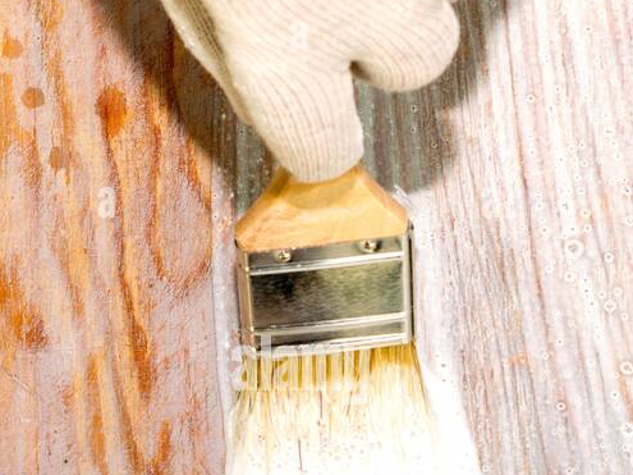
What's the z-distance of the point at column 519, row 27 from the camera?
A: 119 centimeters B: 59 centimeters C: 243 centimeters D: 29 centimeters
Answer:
B
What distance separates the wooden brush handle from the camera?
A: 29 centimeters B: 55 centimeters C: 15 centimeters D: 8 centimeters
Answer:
B
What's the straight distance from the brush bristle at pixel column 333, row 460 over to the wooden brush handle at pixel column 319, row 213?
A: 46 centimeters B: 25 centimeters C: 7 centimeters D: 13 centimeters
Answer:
C
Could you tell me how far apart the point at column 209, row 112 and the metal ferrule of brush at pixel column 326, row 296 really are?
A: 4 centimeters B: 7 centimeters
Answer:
B
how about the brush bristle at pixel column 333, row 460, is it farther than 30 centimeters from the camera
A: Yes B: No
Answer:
A
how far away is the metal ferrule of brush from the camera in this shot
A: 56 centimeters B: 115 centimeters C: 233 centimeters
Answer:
A
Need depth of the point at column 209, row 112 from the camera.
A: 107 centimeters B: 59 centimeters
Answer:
B
